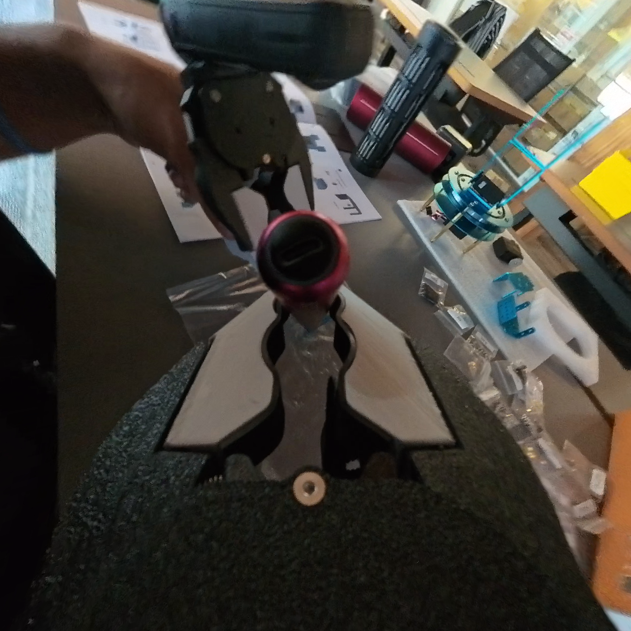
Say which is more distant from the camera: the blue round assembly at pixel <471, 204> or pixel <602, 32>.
Pixel <602, 32>.

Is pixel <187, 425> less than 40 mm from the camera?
No.

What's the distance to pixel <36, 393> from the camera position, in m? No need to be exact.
0.17 m.

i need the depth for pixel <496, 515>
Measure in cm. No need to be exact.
5 cm.

